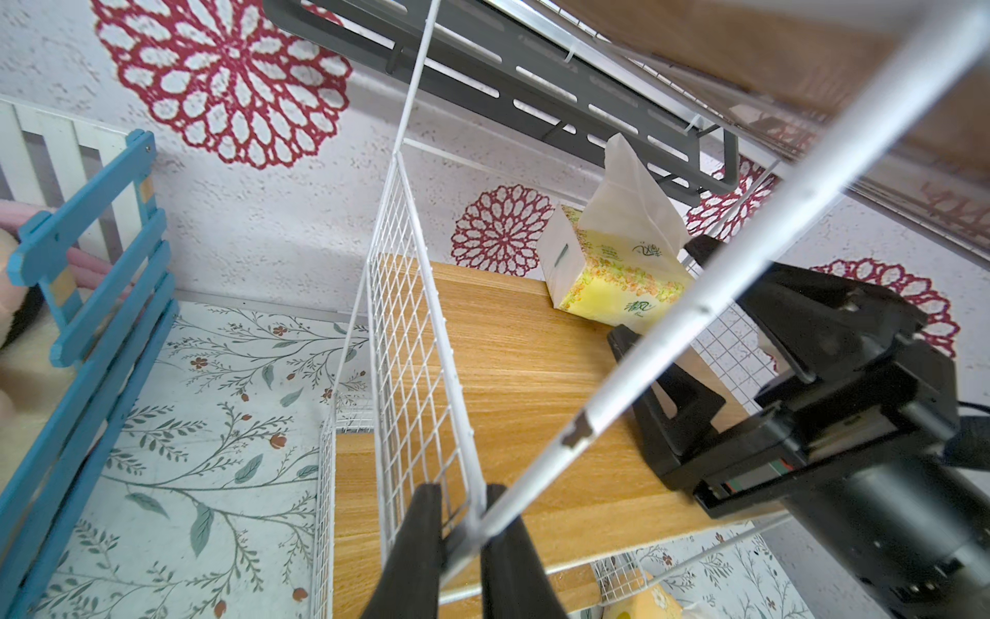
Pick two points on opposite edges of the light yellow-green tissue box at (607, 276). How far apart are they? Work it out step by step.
True span ≈ 6.6 cm
Edges: (589, 319), (625, 237)
Span in the image = √((625 - 589)² + (319 - 237)²) = 90 px
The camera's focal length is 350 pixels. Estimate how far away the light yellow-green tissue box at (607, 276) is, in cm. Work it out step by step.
Depth = focal length × true span / span in the image = 350 × 6.6 / 90 = 25.7 cm
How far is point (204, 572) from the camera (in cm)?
27.8
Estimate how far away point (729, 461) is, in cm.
16.9
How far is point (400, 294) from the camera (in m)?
0.210
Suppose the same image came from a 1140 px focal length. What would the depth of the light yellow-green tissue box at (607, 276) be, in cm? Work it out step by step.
Depth = focal length × true span / span in the image = 1140 × 6.6 / 90 = 83.6 cm
